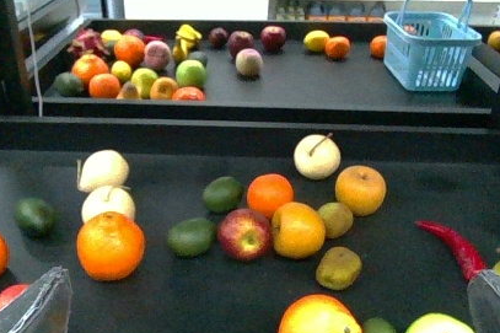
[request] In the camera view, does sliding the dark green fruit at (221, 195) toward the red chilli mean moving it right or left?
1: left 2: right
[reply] 2
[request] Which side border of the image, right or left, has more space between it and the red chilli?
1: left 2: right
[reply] 1
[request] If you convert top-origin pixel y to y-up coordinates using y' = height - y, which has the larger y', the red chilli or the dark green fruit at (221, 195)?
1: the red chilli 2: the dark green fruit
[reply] 2
